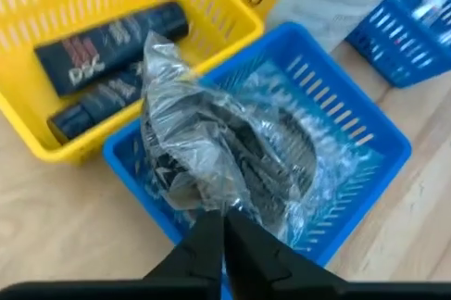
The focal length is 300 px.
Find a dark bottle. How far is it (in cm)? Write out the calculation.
Pixel: (97, 51)
Opposite edges: (46, 73), (187, 22)
Size in pixels = sqrt((187 - 46)**2 + (73 - 22)**2) = 150 px
True size ~ 10.1 cm
Distance = focal length * true size / size in pixels = 300 * 10.1 / 150 = 20.2 cm
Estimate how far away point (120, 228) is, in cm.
18.2
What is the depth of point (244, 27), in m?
0.191
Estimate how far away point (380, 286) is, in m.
0.035
